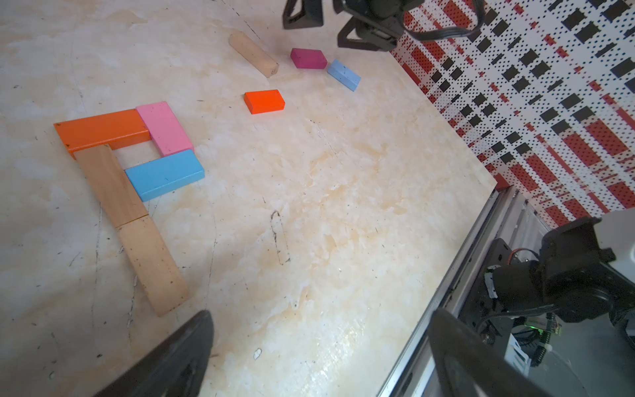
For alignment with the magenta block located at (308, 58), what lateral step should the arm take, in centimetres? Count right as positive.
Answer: -2.1
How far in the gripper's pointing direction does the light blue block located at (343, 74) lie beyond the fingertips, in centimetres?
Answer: 39.5
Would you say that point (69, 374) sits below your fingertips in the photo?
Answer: yes
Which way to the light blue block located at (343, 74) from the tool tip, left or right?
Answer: right
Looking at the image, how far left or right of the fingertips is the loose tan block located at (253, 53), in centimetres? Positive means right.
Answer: -10.0
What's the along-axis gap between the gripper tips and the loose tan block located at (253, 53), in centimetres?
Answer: 32.4
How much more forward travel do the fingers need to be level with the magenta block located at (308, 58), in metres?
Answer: 0.382
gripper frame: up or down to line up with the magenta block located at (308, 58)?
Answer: up
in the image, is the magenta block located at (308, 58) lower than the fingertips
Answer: no
